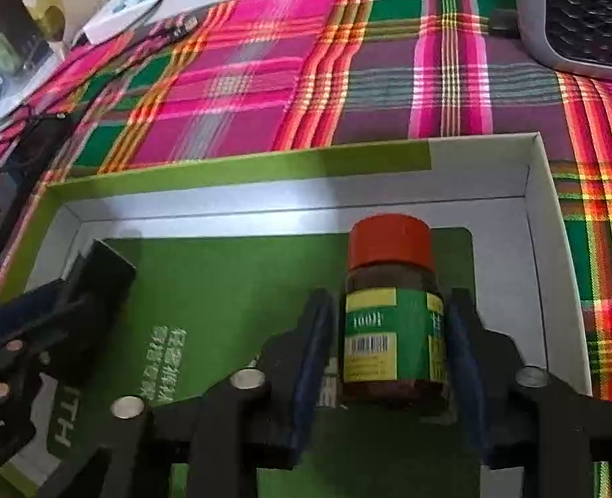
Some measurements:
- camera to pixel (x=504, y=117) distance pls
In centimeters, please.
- It's roughly 16.3 cm from the lens.
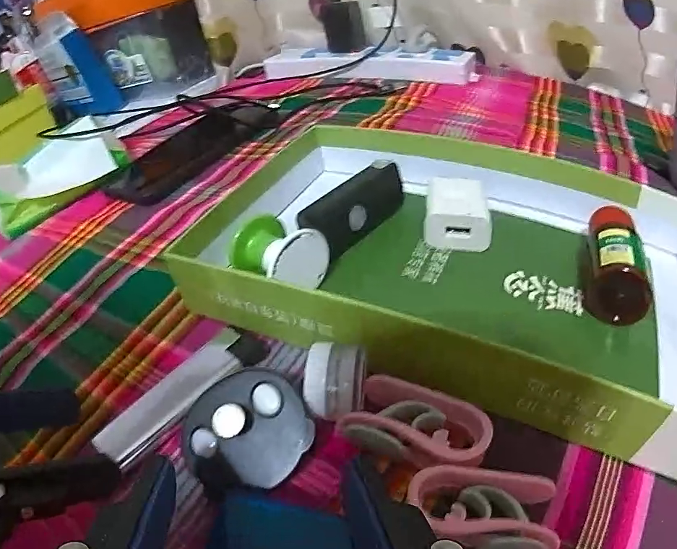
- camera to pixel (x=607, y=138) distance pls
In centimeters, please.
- It's roughly 33.6 cm from the lens.
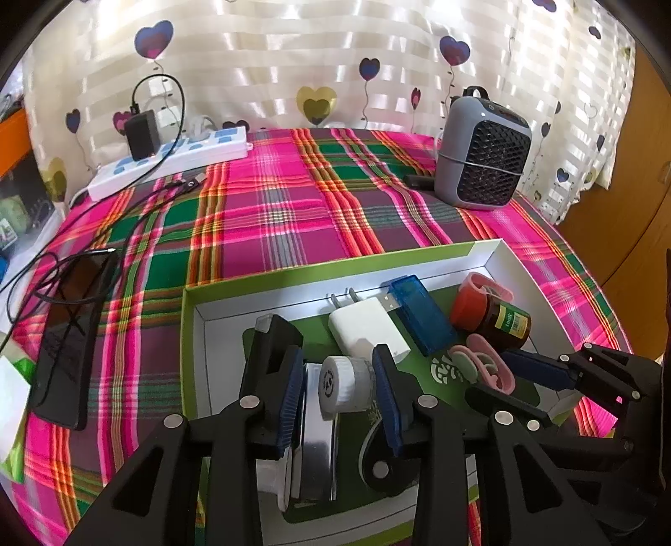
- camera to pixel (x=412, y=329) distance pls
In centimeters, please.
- It's roughly 15.7 cm from the lens.
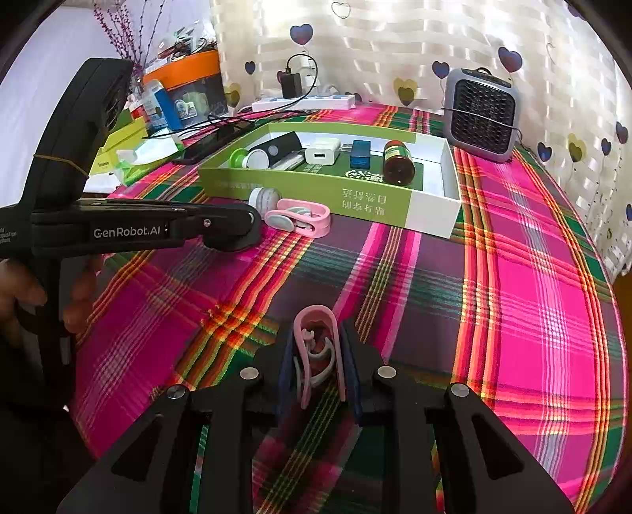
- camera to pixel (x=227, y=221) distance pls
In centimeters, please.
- It's roughly 15.0 cm from the lens.
